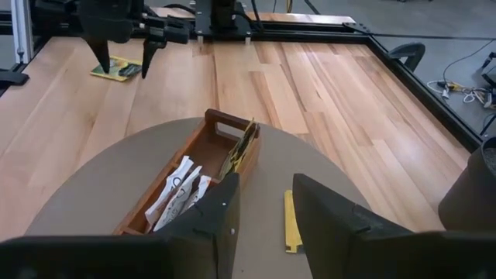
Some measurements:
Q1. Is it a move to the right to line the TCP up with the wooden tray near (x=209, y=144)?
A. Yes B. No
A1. B

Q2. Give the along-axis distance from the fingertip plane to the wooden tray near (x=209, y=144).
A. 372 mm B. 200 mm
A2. B

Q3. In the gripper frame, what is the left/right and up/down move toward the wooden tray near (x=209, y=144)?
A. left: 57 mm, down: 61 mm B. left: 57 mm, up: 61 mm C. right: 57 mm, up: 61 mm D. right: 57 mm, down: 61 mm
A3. A

